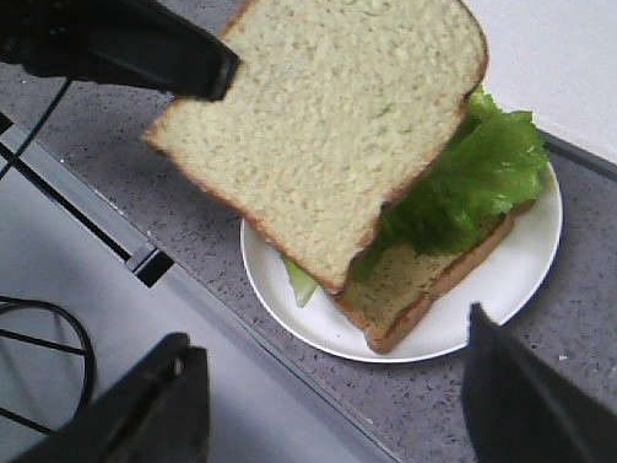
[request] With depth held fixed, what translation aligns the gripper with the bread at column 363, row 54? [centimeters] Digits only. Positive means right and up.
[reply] [+1.4, +4.1]
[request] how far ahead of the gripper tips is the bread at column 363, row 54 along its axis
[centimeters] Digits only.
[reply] 16.5
